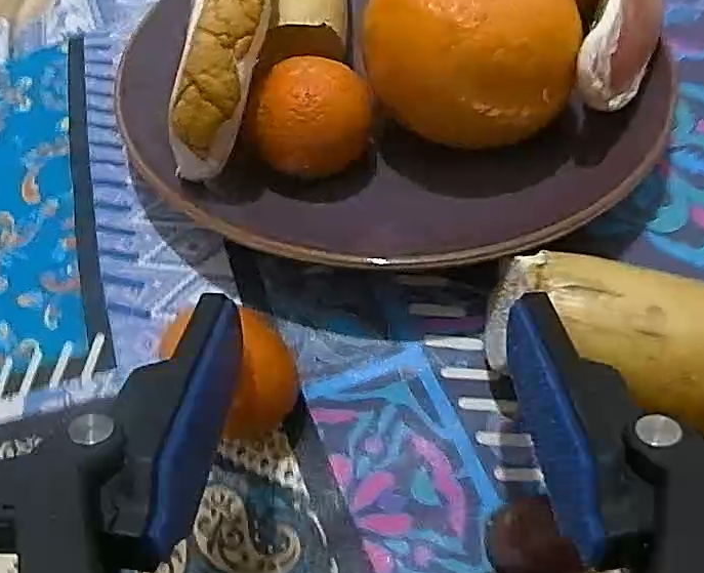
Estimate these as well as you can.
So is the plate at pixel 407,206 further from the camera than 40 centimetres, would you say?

no

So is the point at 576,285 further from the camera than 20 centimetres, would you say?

no

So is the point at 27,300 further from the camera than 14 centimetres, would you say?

yes

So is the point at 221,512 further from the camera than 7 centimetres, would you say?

yes

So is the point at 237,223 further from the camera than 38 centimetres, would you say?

no

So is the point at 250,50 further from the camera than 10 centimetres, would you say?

yes

